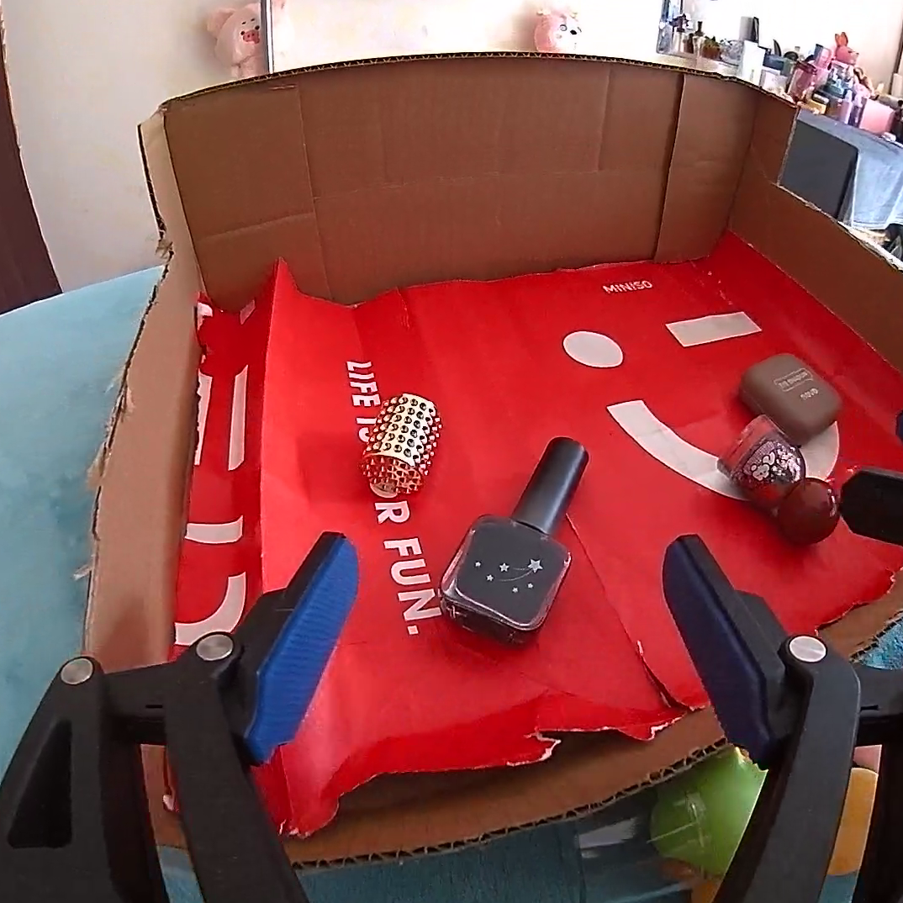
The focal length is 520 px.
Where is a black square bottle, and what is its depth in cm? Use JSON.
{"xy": [500, 585], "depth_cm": 14.7}
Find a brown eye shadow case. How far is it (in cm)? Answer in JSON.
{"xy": [780, 388], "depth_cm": 22.4}
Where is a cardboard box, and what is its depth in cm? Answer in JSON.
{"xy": [378, 176], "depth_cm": 23.8}
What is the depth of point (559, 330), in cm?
27.3
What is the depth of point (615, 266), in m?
0.325
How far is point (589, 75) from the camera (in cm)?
23.3
